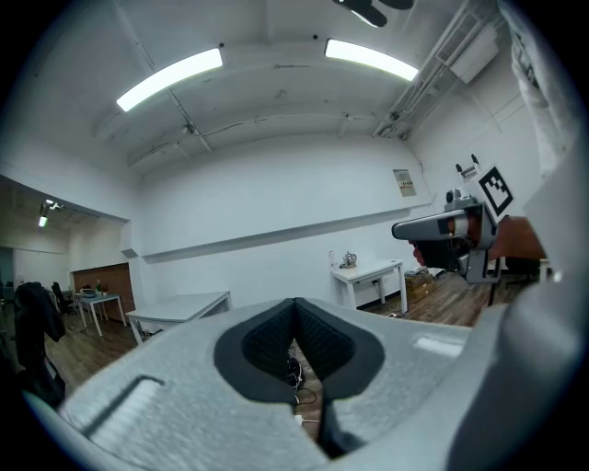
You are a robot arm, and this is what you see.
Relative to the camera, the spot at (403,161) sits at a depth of 221.9 cm.
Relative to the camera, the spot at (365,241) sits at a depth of 208.9 cm.
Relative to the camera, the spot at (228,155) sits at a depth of 202.8 cm.
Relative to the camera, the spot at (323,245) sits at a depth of 204.7 cm.
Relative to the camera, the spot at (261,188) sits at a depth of 197.5 cm.
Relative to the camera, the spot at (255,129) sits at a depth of 186.9 cm.
